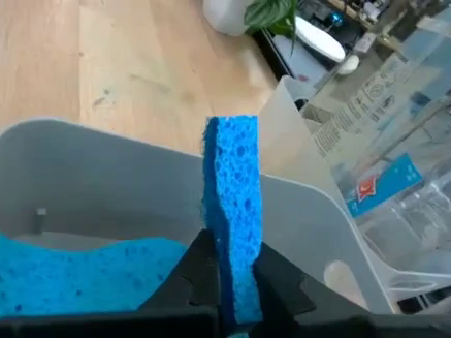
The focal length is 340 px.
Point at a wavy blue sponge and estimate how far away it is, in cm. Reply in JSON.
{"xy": [231, 197], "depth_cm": 9.1}
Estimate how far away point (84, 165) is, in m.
0.154
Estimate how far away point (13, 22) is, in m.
0.289
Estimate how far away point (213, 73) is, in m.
0.426
